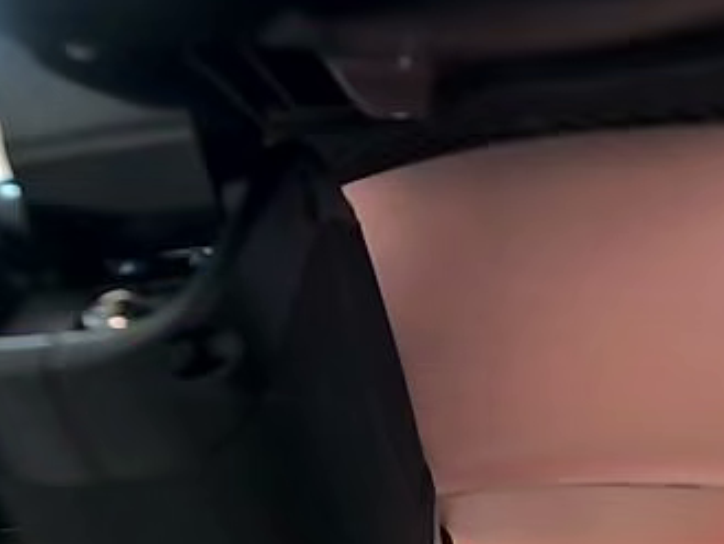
Under 3 centimetres from the camera, the surface at (399,139)? Write 1 for yes and 0 for no.

0

What depth does the camera see the surface at (489,113) at? Roughly is fine.

Measured from the camera, the surface at (489,113) is 7 centimetres away.

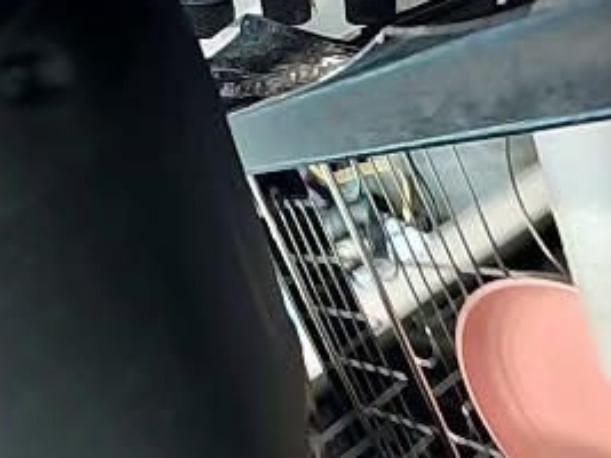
Under 3 centimetres from the camera, the surface at (236,321)? Write 1 for yes and 0 for no.

0

What depth does the camera see the surface at (451,99) at? Roughly is fine.

Measured from the camera, the surface at (451,99) is 12 centimetres away.

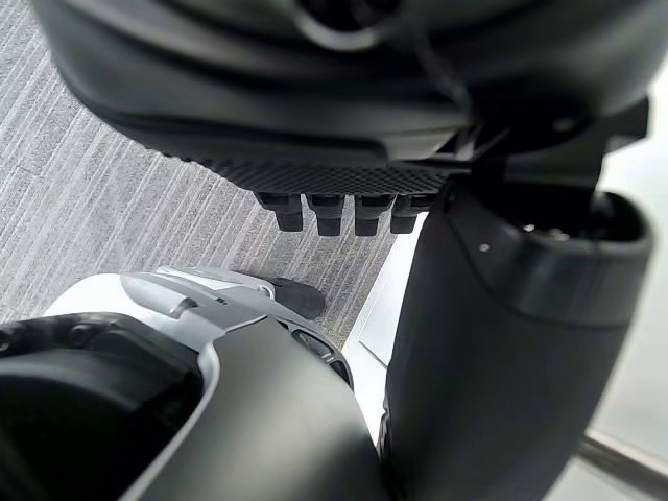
Under 30 centimetres from the camera, the surface at (197,213)? Write 1 for yes and 0 for no.

0

What depth does the camera see the grey ribbed floor seen at (116,209) at? Roughly is fine.

Measured from the camera, the grey ribbed floor seen at (116,209) is 58 centimetres away.

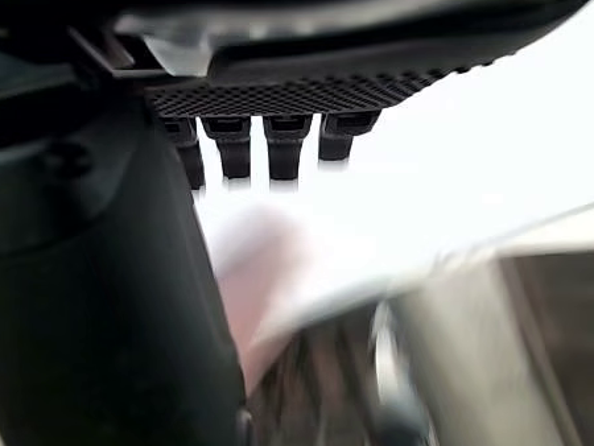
Under 3.9 centimetres from the camera, the surface at (190,263)? Write 1 for yes and 0 for no.

0

What depth does the camera see the surface at (400,1) at? Roughly is fine.

Measured from the camera, the surface at (400,1) is 5 centimetres away.

